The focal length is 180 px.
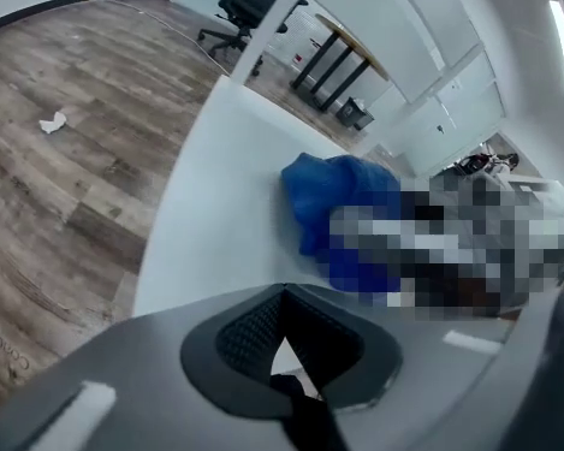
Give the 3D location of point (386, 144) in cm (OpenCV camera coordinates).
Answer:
(184.6, -135.9, 268.4)

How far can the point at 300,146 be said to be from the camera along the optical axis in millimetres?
290

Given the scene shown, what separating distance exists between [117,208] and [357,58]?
2.71 m

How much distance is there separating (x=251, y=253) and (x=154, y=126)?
0.76m

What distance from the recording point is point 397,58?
0.21m

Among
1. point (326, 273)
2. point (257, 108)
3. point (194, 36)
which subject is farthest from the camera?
point (194, 36)

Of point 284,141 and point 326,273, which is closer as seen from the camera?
point 326,273

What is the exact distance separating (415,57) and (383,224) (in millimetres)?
373

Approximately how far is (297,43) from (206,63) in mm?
1518

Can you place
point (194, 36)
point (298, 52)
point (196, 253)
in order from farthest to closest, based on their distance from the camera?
point (298, 52) > point (194, 36) > point (196, 253)

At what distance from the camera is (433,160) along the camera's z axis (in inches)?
109.16

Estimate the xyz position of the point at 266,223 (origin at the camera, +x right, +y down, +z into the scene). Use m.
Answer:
(-0.017, -0.002, 0.192)

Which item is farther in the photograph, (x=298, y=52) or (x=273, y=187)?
(x=298, y=52)

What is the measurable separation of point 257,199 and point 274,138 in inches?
4.74

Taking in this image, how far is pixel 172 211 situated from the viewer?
136mm

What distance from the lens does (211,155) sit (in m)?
0.18

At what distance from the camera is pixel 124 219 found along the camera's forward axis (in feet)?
1.43

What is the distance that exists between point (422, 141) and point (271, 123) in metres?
3.60

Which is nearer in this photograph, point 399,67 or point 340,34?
point 399,67

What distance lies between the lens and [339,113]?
1.92 metres

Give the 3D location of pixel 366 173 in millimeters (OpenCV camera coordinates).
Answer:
(60, -35, 117)

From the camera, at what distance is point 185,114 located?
0.68 m

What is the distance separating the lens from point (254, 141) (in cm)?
22.5
